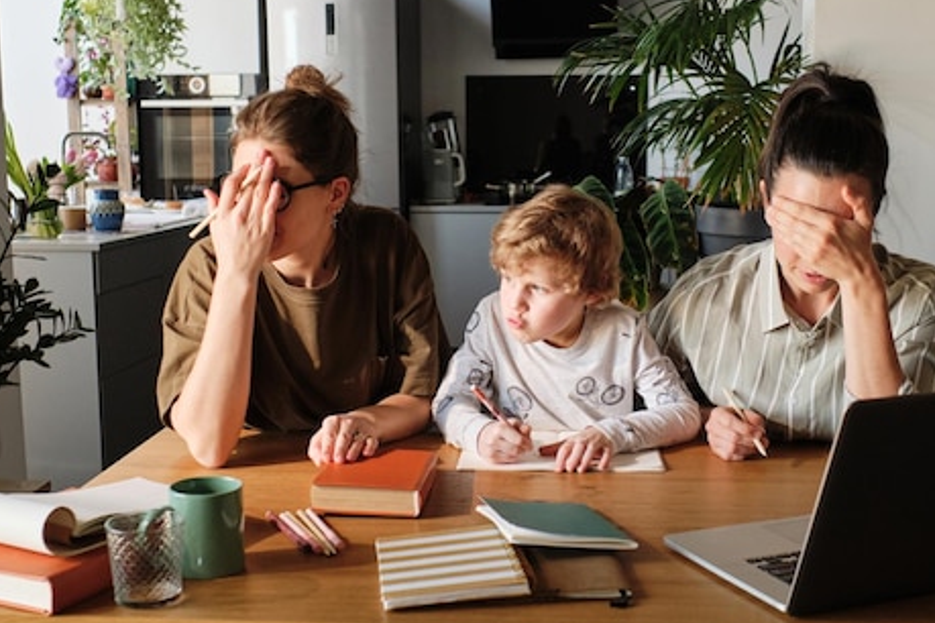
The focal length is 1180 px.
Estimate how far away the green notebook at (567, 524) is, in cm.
128.0
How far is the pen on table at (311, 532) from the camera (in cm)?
130.3
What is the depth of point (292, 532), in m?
1.311
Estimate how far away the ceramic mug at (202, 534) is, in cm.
118.9
